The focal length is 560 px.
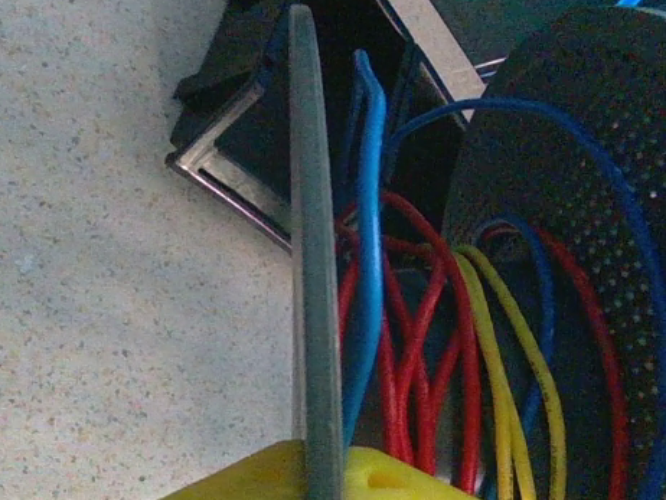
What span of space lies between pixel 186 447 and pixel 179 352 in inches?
2.35

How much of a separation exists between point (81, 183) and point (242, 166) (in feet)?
0.290

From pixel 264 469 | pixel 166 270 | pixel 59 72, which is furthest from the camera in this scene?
pixel 166 270

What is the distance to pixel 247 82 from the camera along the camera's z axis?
29.5 cm

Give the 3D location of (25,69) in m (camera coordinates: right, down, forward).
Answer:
(-0.152, -0.089, 0.276)

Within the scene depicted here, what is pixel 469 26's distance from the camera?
644 millimetres

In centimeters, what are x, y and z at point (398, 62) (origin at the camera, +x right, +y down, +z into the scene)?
(4.7, -13.5, 41.3)

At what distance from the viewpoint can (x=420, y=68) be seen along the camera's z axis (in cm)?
43.4

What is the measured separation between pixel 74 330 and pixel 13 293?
0.036 m

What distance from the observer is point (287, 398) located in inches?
16.26

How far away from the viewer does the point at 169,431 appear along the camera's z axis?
33.1cm

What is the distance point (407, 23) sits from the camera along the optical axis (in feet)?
1.891

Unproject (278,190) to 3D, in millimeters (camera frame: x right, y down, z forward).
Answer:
(-34, -36, 352)

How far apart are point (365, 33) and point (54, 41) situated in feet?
0.663

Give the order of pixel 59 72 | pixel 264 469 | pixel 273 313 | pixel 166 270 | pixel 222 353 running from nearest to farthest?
pixel 264 469 < pixel 59 72 < pixel 166 270 < pixel 222 353 < pixel 273 313

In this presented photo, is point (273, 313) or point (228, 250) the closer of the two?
point (228, 250)

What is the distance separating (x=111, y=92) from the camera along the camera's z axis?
31.3 centimetres

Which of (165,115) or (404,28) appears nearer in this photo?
(165,115)

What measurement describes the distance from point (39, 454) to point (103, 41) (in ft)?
0.726

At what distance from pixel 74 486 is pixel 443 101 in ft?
1.245

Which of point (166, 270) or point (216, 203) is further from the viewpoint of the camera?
point (216, 203)

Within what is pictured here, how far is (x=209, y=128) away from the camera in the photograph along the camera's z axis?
304 millimetres

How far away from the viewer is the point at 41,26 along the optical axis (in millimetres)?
283
